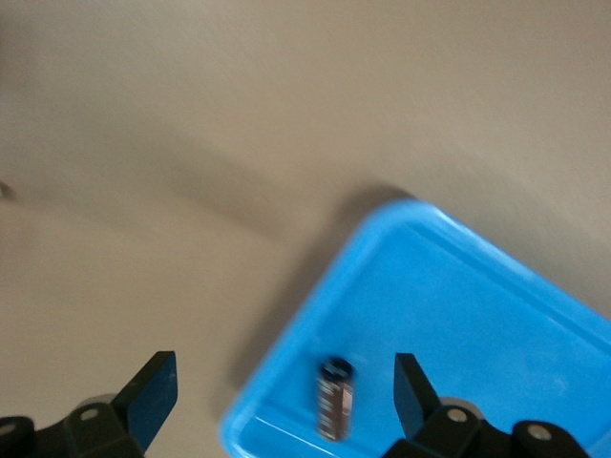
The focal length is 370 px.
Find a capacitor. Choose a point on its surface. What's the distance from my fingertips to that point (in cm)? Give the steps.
Where the fingertips would meet: at (285, 372), depth ≈ 16.4 cm
Capacitor: at (334, 398), depth ≈ 28.9 cm
Ahead = object depth − fingertip depth = 28.9 − 16.4 = 12.5 cm
Right of the fingertips ≈ 3.1 cm
Down from the fingertips ≈ 6.7 cm
Straight-line distance = √(ahead² + right² + down²) = √(12.5² + 3.1² + 6.7²) = 14.5 cm
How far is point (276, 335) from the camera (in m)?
0.303
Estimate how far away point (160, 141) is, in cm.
25.4
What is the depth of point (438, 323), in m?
0.294
